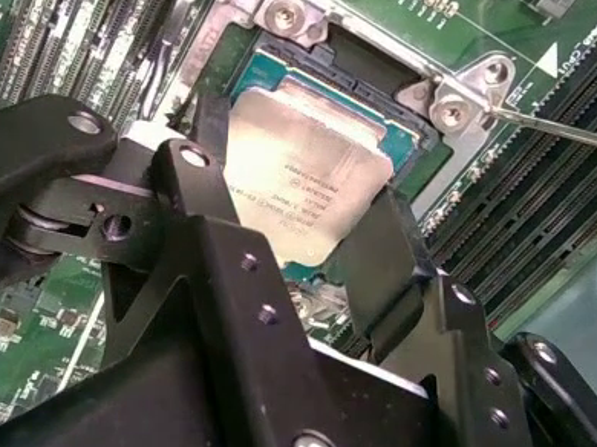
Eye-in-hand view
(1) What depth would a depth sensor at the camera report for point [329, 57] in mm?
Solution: The depth is 140 millimetres.
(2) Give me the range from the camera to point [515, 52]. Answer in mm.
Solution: It's about 145 millimetres away.
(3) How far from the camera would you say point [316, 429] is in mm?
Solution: 66 millimetres or so.
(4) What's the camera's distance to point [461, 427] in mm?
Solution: It's about 83 millimetres away.
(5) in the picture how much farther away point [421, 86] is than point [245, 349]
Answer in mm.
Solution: Roughly 75 millimetres farther from the camera.
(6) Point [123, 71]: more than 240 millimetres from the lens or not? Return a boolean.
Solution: False
